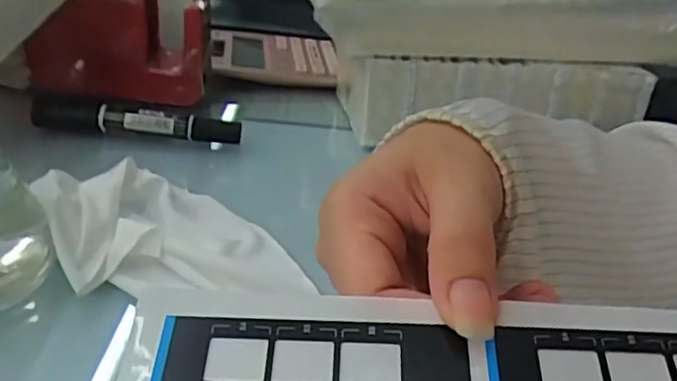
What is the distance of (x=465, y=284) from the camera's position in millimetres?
189

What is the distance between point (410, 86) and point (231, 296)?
21.9 centimetres

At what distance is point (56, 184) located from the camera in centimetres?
31.7

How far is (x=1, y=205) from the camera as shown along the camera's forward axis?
12.11 inches

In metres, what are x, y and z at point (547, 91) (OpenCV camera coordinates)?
(0.151, -0.072, 0.466)

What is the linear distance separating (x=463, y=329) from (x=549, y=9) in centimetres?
32.2

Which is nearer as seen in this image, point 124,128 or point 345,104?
point 124,128

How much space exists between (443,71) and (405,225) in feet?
0.852

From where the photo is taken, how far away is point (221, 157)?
18.30 inches

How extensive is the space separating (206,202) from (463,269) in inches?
8.26

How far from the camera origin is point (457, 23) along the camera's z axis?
435mm

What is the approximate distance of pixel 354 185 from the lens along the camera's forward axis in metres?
0.222

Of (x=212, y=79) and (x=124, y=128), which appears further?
(x=212, y=79)

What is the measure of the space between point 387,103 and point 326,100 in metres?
0.121

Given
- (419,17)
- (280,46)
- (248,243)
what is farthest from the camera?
(280,46)

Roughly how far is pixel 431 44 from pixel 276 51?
207mm

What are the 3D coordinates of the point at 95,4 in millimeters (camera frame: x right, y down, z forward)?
(-180, -138, 477)

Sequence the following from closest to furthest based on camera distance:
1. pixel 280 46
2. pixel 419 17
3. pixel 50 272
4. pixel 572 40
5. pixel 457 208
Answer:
pixel 457 208 → pixel 50 272 → pixel 419 17 → pixel 572 40 → pixel 280 46

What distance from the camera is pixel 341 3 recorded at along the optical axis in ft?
1.324

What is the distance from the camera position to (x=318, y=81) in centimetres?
57.5

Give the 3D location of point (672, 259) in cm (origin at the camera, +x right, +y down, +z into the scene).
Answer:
(15.2, 3.1, 29.3)

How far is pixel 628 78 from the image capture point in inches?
18.89

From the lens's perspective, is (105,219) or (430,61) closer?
(105,219)
